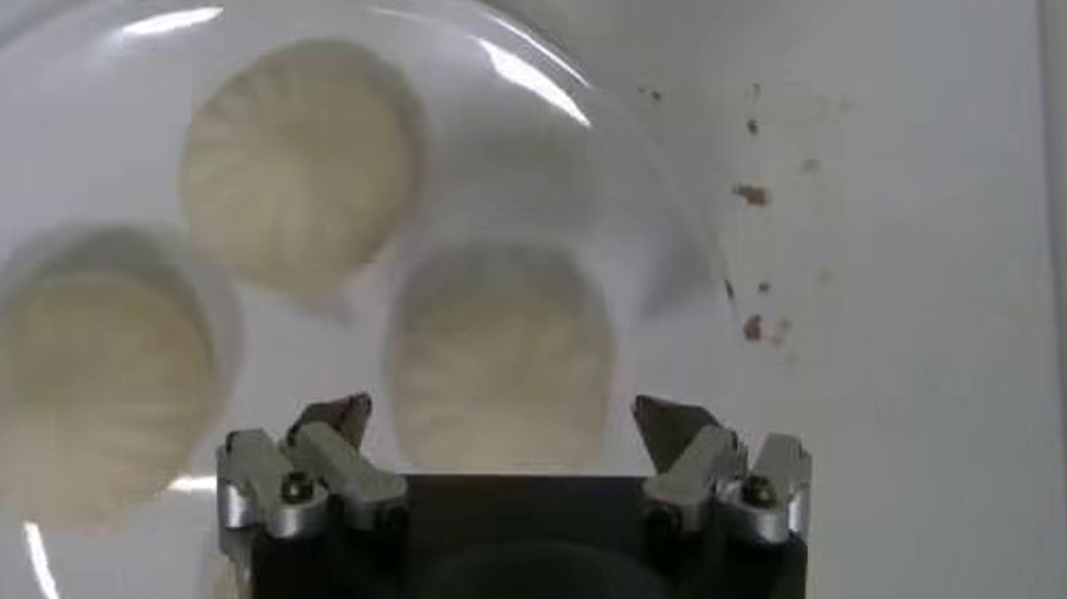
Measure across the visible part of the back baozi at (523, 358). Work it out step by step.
Physical size ≈ 8.7 cm
Edge pixels: (390, 358), (615, 358)
Apparent size = 615 - 390 = 225 px
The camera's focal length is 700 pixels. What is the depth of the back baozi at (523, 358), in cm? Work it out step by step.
Distance from the camera = focal length × physical size / apparent size = 700 × 8.7 / 225 = 27.1 cm
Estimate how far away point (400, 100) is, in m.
0.255
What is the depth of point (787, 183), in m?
0.293
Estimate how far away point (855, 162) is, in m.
0.299
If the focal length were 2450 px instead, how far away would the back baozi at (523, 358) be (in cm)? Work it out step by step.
Distance from the camera = focal length × physical size / apparent size = 2450 × 8.7 / 225 = 94.7 cm
